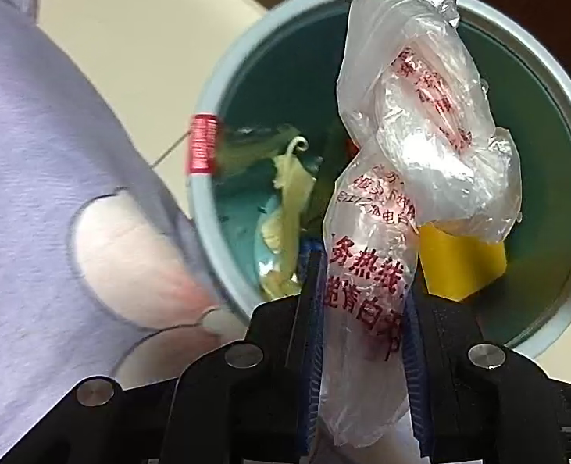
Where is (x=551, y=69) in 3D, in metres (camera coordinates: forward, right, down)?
(0.245, 0.159, -0.094)

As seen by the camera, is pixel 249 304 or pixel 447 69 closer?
pixel 447 69

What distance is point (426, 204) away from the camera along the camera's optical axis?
0.110 meters

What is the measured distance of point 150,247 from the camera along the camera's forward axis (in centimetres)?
16.8

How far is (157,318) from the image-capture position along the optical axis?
0.157 meters

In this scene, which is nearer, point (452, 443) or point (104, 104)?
point (452, 443)

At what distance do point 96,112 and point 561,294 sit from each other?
0.900 feet

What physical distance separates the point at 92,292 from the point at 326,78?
220mm

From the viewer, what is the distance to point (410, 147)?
0.350 feet

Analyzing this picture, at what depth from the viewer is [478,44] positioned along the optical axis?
271mm

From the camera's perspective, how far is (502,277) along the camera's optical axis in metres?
0.313

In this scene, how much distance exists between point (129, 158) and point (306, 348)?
0.636 feet

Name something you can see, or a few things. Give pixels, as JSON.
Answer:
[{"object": "crumpled clear plastic bag", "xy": [411, 138]}]

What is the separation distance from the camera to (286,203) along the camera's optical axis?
0.411 m

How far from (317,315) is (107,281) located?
0.302 feet

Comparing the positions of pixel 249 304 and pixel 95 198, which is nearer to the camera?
pixel 95 198

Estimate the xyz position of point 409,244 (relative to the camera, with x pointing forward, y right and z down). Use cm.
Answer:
(11.1, 2.9, 0.3)

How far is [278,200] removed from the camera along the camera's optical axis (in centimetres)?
42.3
